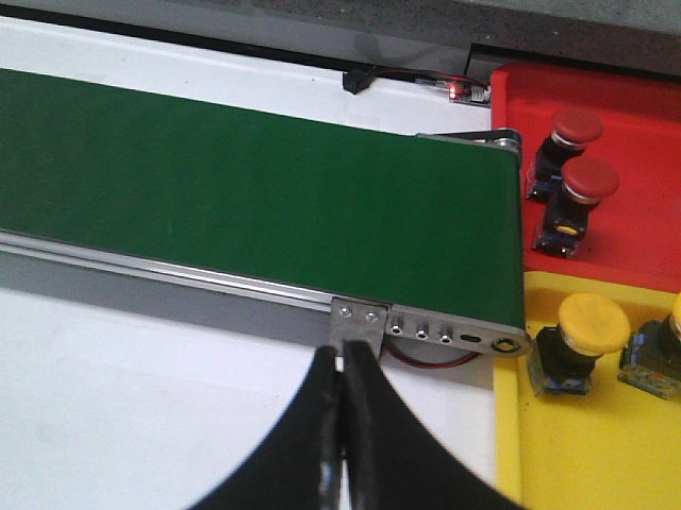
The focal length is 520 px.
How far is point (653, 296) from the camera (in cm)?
35.6
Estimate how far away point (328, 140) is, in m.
0.384
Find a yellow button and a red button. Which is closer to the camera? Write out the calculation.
Yellow button: at (594, 323), depth ≈ 28.7 cm
Red button: at (576, 124), depth ≈ 39.5 cm
Compare the depths: 28.7 < 39.5
Closer to the camera: yellow button
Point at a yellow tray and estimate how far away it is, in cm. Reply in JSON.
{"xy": [599, 451], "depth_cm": 31.8}
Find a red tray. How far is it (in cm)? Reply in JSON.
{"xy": [630, 247], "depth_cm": 42.2}
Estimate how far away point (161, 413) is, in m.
0.324
